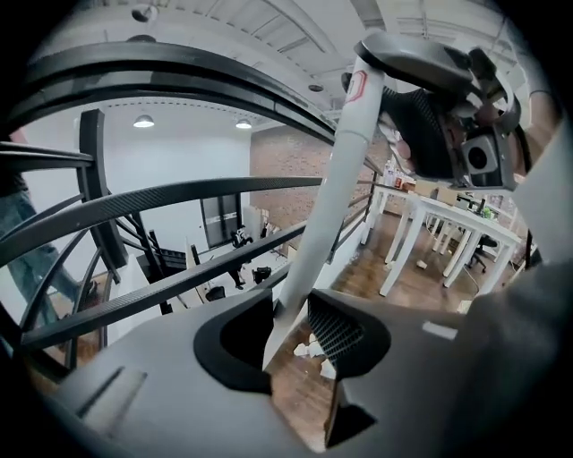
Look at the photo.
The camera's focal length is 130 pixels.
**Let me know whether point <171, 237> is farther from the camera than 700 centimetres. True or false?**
false

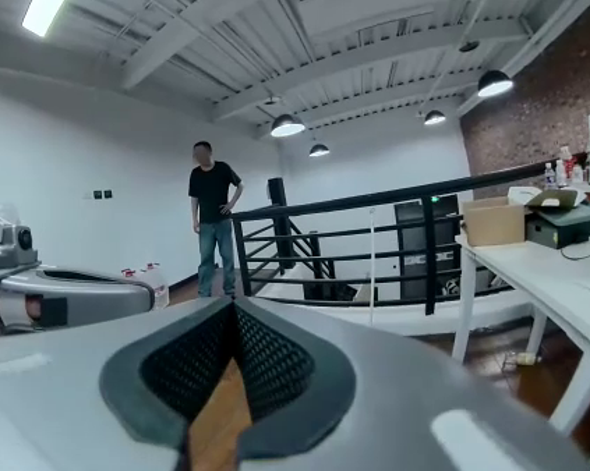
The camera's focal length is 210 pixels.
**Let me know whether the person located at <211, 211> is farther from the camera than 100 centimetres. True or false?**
true

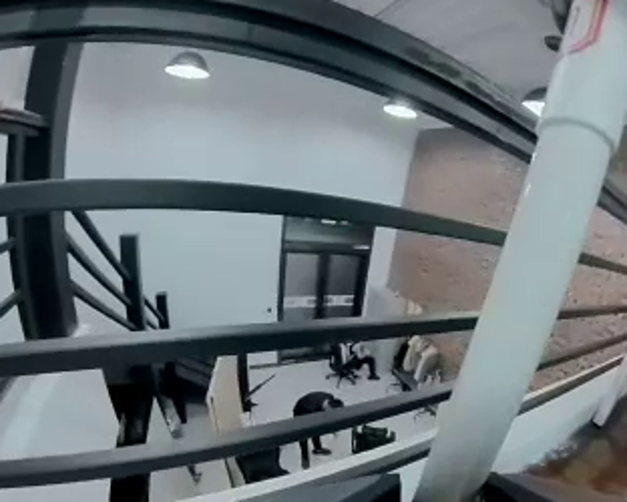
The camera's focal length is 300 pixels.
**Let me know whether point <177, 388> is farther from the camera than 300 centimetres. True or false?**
true

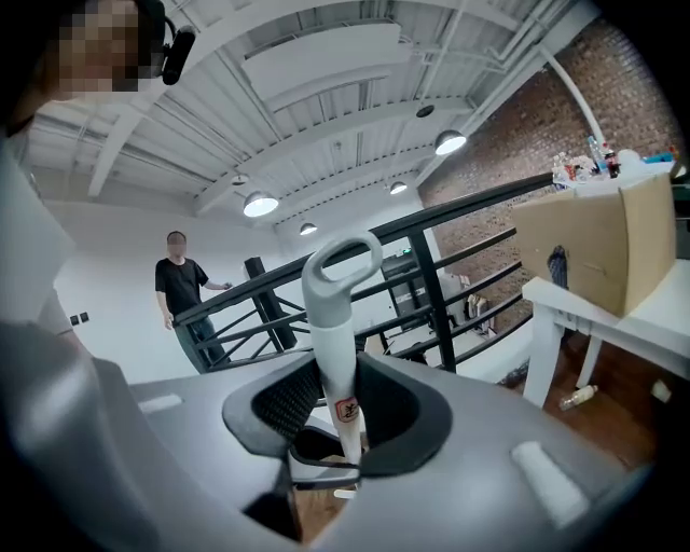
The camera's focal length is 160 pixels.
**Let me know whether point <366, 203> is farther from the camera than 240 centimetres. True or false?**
true

